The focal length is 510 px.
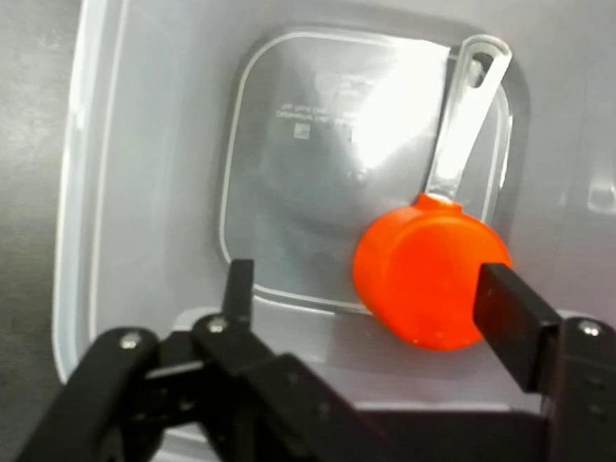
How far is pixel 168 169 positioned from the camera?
21.2cm

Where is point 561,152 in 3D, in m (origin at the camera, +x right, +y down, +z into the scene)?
(0.106, -0.033, 0.223)

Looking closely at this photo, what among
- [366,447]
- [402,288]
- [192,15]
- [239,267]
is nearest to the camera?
[366,447]

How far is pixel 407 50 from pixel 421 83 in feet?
0.048

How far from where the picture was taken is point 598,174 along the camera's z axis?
22.4 cm

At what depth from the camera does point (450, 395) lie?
0.756 feet

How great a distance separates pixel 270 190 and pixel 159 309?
71mm

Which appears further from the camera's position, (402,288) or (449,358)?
(449,358)

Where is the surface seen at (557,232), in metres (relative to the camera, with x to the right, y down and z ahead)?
(0.106, 0.000, 0.225)

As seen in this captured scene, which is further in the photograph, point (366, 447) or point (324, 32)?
point (324, 32)

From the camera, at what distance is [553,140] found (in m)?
0.222

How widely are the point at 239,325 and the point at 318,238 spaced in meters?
0.106

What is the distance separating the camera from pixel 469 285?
187 millimetres

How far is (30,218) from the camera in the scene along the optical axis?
8.35 inches

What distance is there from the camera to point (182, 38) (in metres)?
0.207

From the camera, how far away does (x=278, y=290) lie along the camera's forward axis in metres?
0.220

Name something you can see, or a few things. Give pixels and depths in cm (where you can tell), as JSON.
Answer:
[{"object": "clear plastic container", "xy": [69, 188]}, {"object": "orange measuring cup", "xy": [428, 279], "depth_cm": 18.5}]

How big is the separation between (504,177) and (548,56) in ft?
0.173
